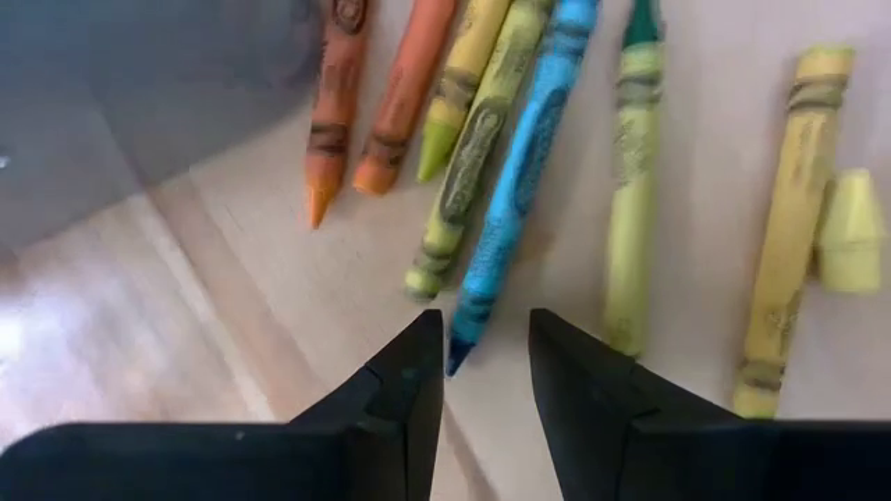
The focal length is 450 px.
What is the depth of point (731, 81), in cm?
9.9
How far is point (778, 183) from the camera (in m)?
0.098
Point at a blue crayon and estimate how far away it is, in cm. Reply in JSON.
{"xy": [522, 166], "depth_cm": 9.8}
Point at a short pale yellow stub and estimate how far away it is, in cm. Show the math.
Position in the image: (849, 238)
Edge pixels: (846, 291), (854, 169)
Apparent size = sqrt((854 - 846)^2 + (291 - 169)^2) = 122 px
True size ≈ 2.6 cm
Depth = focal length * true size / apparent size = 450 * 2.6 / 122 = 9.6 cm
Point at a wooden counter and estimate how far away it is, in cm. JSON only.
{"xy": [166, 334], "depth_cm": 12.2}
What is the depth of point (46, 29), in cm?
11.0
